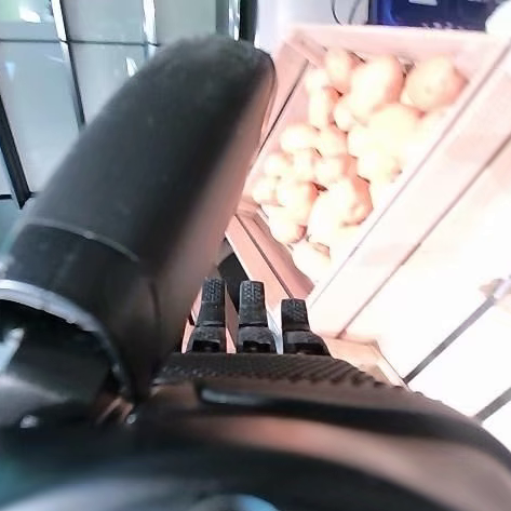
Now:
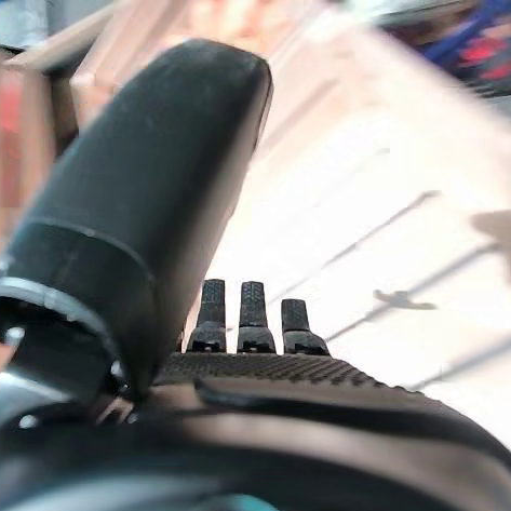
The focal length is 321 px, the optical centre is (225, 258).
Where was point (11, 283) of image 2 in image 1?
on the gripper
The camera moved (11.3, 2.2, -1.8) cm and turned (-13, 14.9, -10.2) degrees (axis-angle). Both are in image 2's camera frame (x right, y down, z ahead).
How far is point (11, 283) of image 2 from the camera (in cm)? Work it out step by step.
In image 1: it moves with the camera, so can't triangulate
Depth by eye ~ 4.7 cm
